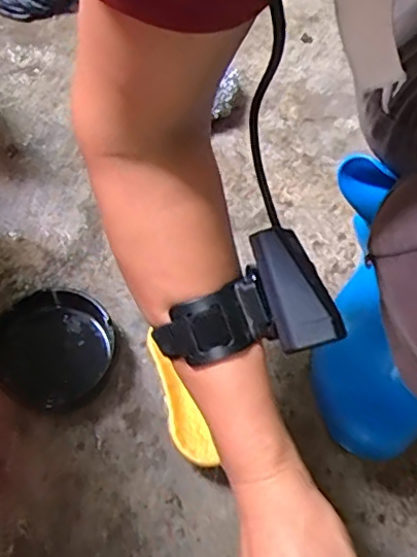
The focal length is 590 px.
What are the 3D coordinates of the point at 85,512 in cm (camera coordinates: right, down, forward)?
(-9.1, 17.1, 44.3)

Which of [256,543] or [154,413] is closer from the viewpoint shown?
[256,543]

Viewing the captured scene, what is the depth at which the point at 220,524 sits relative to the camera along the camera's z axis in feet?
1.48

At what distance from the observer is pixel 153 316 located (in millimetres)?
340

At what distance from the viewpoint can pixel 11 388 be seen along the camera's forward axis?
47.8cm

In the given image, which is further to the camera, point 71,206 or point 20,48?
point 20,48

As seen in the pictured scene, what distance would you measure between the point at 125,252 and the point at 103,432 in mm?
196

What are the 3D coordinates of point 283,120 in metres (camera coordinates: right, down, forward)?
(0.082, -0.176, 0.662)

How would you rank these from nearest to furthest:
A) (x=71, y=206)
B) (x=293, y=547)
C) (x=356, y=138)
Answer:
(x=293, y=547) < (x=71, y=206) < (x=356, y=138)

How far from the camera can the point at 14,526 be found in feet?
1.42

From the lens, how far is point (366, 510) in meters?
0.47

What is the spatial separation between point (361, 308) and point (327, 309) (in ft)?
0.59

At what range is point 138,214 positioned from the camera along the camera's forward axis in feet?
1.04

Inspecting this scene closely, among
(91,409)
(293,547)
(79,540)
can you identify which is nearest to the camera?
(293,547)

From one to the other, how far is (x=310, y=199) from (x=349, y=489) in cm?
27.3

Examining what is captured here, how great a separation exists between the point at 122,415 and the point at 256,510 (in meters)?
0.18

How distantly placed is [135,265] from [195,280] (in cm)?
3.6

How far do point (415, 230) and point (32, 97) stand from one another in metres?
0.53

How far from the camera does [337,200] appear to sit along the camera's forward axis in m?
0.61

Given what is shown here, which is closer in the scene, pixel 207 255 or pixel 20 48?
pixel 207 255

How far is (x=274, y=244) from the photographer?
33.6 cm

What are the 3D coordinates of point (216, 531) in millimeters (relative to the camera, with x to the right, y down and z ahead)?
(4, 182, 449)

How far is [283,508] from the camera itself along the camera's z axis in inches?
12.59
